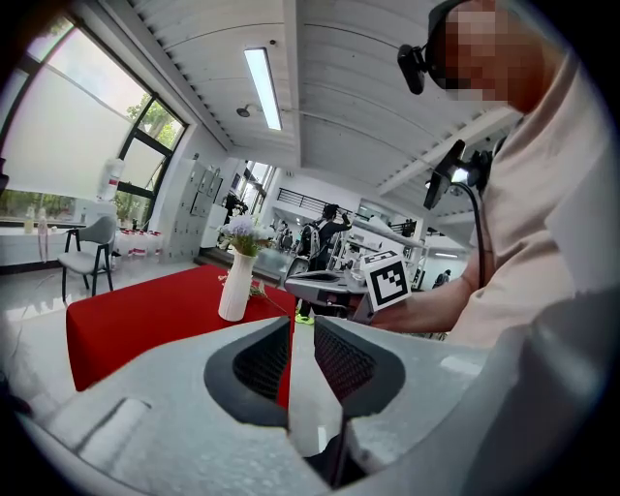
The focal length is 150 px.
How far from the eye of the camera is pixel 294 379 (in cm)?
104.7

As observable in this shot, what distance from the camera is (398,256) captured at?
0.191 m

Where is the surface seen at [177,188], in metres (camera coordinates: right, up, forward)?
(-2.183, 0.957, 1.937)

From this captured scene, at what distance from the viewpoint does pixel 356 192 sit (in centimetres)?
325.1

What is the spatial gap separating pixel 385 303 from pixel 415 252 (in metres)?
3.993

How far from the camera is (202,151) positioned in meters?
2.417

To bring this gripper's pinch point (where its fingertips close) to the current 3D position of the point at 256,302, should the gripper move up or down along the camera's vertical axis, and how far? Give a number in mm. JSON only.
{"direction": "down", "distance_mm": 215}

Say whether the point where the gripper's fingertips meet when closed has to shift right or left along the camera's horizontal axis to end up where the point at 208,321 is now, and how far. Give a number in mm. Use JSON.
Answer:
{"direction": "left", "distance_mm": 322}

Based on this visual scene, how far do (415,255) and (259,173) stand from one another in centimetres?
492.8

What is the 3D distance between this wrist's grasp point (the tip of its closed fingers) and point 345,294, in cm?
11.0

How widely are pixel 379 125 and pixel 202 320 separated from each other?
8.352ft

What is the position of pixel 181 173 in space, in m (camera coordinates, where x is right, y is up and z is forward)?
(-2.145, 1.221, 1.934)

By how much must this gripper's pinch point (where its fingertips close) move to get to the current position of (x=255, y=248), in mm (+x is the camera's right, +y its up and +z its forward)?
(-169, 41, 341)

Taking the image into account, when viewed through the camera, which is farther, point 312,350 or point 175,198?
point 175,198

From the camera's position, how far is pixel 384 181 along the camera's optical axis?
2887 millimetres

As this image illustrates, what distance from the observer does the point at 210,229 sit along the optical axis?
2.987 m

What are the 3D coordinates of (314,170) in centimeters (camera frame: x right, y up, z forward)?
(19.0, 174.3, 320.8)

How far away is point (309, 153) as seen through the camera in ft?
9.271

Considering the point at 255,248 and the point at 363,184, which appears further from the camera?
the point at 363,184

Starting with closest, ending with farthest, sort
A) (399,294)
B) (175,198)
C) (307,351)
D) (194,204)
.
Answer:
(399,294), (307,351), (175,198), (194,204)

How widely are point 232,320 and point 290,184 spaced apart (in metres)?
4.840

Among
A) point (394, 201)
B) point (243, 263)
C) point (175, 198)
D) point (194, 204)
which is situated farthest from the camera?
point (394, 201)

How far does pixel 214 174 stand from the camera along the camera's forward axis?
253.9cm

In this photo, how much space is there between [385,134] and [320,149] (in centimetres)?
129.6

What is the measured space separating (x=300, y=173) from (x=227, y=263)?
262.8 centimetres

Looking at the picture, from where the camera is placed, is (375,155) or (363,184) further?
(363,184)

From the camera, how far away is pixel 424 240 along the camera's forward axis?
3.092 metres
